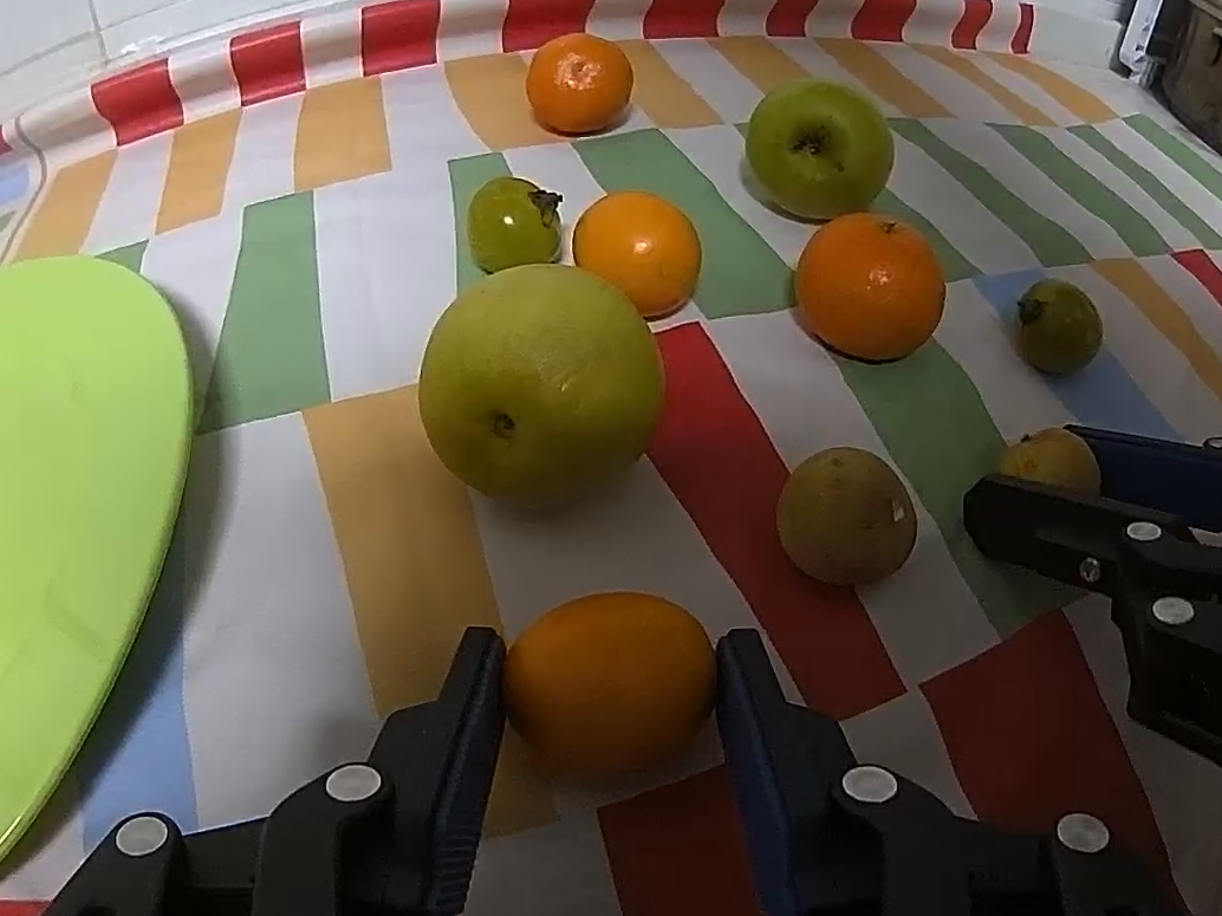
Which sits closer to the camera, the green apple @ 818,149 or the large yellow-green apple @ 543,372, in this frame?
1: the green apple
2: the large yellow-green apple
2
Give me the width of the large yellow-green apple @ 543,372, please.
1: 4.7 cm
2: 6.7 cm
1
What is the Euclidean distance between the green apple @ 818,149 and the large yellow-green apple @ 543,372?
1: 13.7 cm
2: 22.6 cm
1
